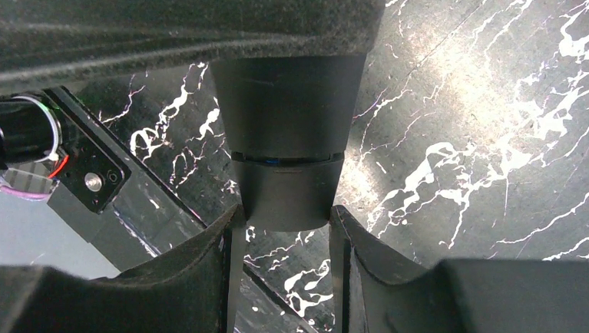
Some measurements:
For this image, determine the depth of the point at 299,40. Use inches. Just the number.
Answer:
2.5
Compute the depth of the point at 431,81 in camera coordinates. Use inches. Just the number.
Answer:
9.7
Estimate, in the real 3D scene, the distance from the point at 425,257 to the point at 486,55. Use inches. Just the number.
Answer:
6.6
